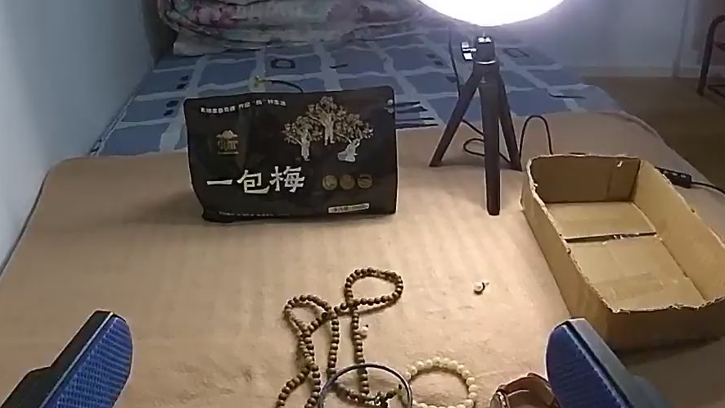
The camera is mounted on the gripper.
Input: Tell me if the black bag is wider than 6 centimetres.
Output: yes
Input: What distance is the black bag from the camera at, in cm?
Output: 56.1 centimetres
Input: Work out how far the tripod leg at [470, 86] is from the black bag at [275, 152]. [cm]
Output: 24.8 centimetres
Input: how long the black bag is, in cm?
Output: 23.3 centimetres
